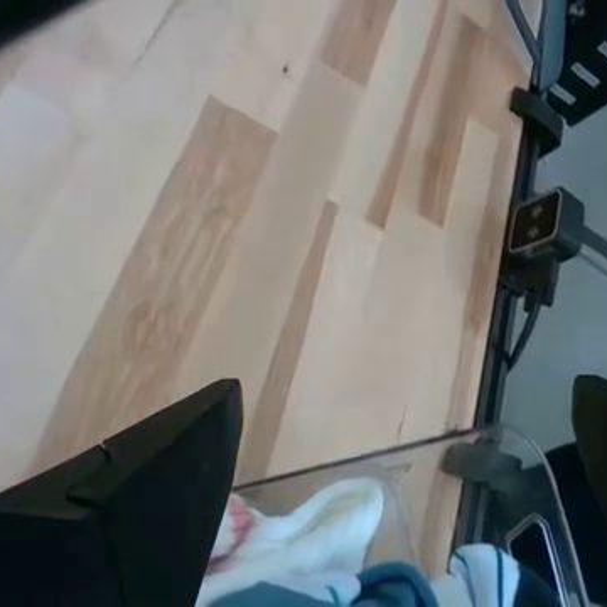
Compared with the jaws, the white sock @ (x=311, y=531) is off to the left.
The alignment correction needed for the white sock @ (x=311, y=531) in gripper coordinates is 3.3 centimeters left and 10.9 centimeters down.
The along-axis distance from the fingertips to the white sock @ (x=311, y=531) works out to 8.5 centimeters.
